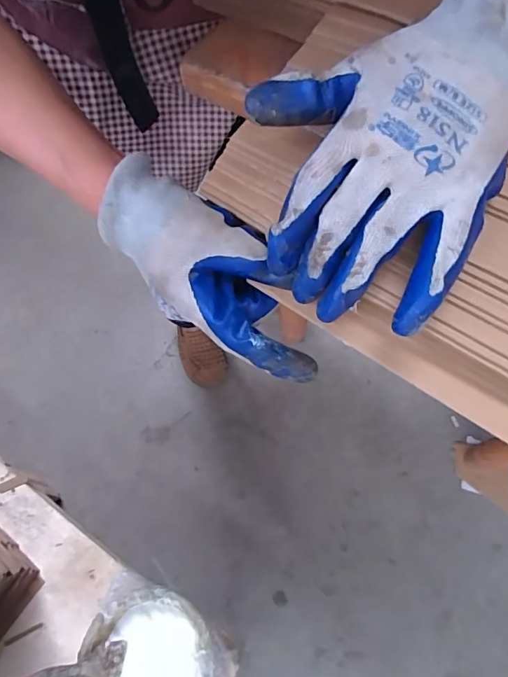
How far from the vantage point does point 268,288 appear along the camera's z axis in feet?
0.93

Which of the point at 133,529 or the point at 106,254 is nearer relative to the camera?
the point at 133,529

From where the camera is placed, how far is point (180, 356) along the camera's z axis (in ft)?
3.46

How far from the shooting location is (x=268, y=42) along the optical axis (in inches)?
13.79

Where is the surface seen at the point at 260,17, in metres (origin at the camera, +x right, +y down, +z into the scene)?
(0.005, -0.264, 0.359)

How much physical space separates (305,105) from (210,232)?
0.09 meters

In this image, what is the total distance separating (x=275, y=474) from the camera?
96.1 centimetres

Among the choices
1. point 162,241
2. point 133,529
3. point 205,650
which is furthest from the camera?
point 133,529

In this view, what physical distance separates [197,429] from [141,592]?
1.244 ft

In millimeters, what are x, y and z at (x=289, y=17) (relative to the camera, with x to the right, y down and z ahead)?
(28, -260, 352)

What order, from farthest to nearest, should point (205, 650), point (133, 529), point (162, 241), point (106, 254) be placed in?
point (106, 254) > point (133, 529) > point (205, 650) > point (162, 241)

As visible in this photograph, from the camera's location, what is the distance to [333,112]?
0.781 feet

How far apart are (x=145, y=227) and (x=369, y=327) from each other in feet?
0.48

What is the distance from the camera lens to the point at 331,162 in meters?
0.21

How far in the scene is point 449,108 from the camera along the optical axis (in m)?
0.20

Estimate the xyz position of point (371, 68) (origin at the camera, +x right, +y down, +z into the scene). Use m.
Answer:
(0.059, -0.135, 0.219)

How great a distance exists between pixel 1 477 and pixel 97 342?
1.234 feet

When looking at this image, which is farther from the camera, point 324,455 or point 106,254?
point 106,254

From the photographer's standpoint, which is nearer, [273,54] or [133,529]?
[273,54]

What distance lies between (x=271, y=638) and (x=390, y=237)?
0.86 m

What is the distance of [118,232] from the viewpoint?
28.2 cm

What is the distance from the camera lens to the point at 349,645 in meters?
0.83

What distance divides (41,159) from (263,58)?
0.625ft
